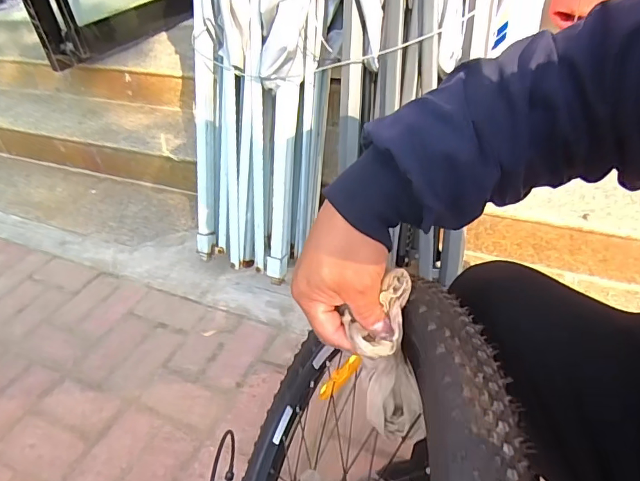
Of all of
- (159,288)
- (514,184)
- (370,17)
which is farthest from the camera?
(159,288)

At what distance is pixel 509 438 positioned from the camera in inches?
10.36

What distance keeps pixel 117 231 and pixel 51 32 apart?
0.756 m

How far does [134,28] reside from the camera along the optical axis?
6.201 ft

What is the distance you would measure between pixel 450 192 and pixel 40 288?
125.4 cm

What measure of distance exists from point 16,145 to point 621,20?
1.962 metres

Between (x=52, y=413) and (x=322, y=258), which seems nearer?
(x=322, y=258)

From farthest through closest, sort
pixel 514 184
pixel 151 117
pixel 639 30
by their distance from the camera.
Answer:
pixel 151 117
pixel 514 184
pixel 639 30

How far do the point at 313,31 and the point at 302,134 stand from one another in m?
0.223

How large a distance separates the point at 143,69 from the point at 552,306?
1592mm

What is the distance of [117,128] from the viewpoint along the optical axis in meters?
1.617

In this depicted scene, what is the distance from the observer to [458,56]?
0.804 m

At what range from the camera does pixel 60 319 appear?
1.136 m

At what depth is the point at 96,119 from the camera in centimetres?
167.4

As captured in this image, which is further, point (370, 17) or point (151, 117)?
point (151, 117)

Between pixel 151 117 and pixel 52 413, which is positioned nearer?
pixel 52 413

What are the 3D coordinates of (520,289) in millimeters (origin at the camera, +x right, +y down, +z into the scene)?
(214, 53, 491)

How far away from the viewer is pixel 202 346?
1071 millimetres

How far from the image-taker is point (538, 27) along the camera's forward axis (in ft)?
4.127

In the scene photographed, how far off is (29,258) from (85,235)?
0.160 meters

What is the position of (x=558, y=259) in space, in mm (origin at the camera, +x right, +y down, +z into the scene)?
(579, 46, 1113)

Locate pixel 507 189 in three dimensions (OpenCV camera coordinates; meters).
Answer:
(0.153, -0.042, 0.374)

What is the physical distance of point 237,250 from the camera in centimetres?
114.9
